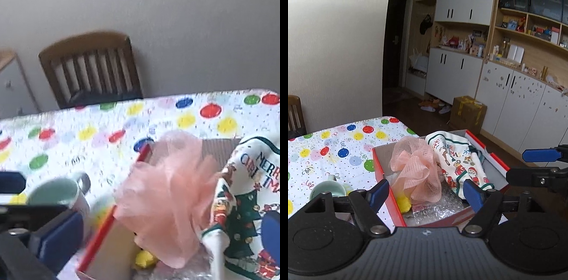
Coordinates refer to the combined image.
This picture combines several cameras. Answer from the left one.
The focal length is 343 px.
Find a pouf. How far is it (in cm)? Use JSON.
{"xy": [172, 199], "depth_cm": 29.0}
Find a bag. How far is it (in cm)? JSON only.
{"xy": [255, 204], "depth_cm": 30.4}
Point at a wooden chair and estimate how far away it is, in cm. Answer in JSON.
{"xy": [92, 68], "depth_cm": 138.9}
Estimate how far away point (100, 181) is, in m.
0.55
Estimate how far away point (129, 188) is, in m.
0.31
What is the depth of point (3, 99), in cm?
124.4
